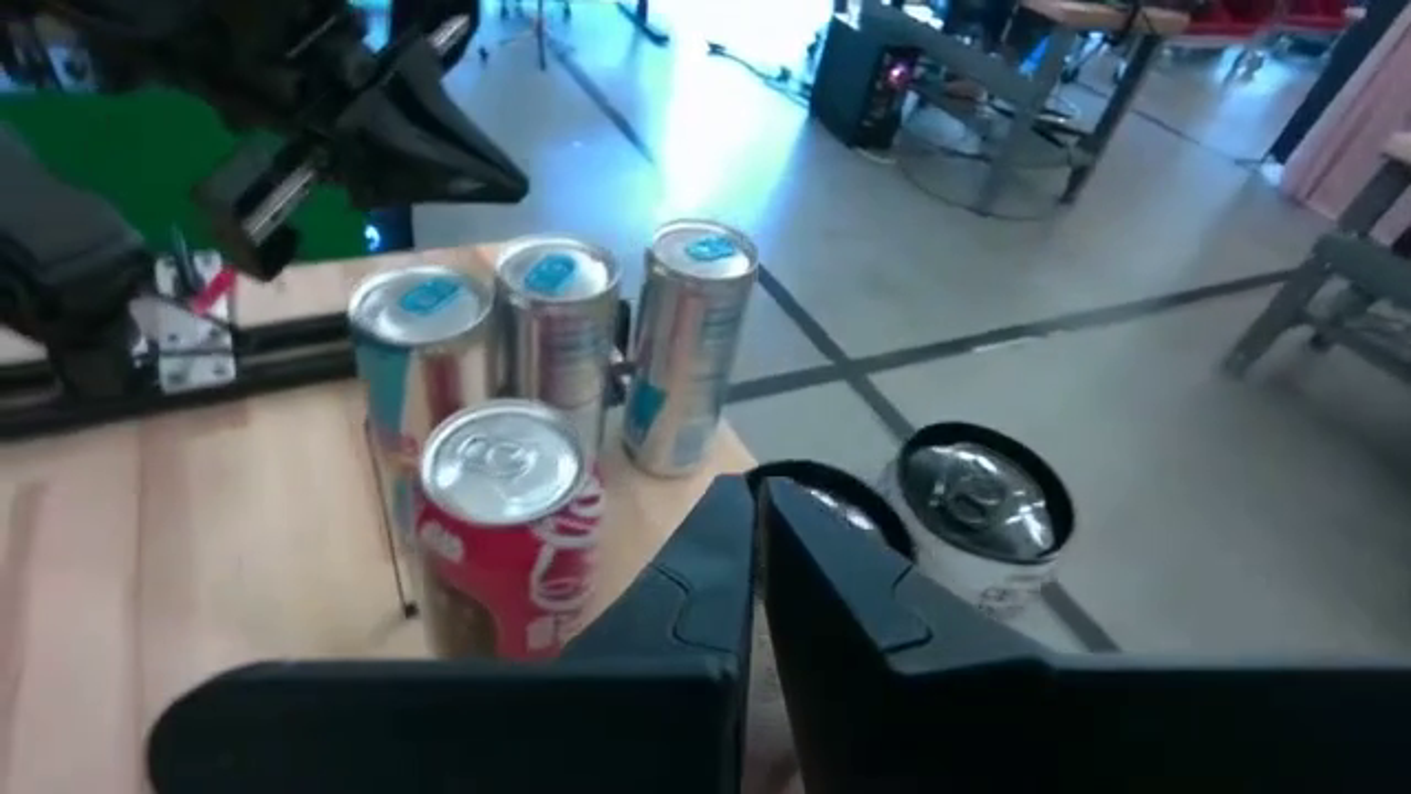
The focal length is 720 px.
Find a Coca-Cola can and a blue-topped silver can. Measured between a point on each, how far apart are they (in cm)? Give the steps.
Coca-Cola can: pixel (512, 486), depth ~ 22.8 cm
Blue-topped silver can: pixel (702, 261), depth ~ 32.9 cm
Difference across the image ~ 10.8 cm
Depth difference = 32.9 - 22.8 = 10.1 cm
Straight-line distance = sqrt(difference across the image**2 + depth difference**2) = sqrt(10.8**2 + 10.1**2) = 14.8 cm
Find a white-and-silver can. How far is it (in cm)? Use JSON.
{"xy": [973, 488], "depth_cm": 21.3}
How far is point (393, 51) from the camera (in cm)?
33.3
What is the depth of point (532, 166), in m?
2.856
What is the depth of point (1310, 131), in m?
3.630
